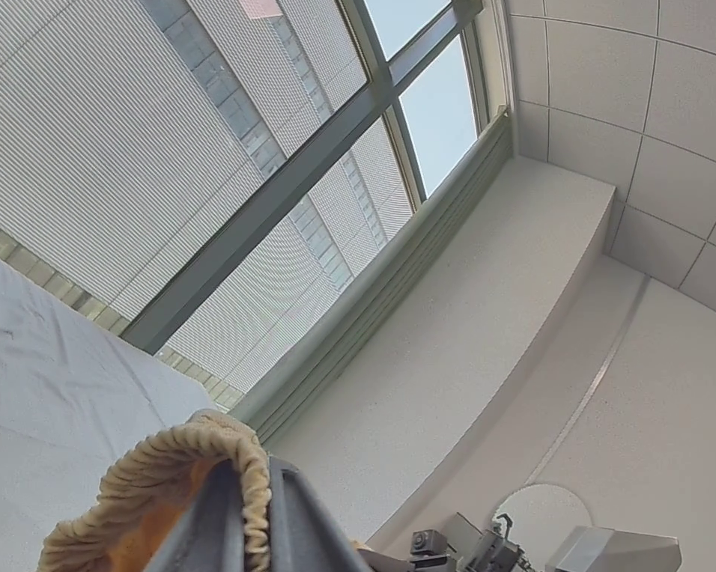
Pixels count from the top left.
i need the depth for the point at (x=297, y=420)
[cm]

215 cm

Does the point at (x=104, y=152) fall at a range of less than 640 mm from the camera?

no

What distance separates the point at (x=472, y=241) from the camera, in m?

2.54 m

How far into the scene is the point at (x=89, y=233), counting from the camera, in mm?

1085 mm

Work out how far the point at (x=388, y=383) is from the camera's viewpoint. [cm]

219 cm

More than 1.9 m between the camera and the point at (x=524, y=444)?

yes

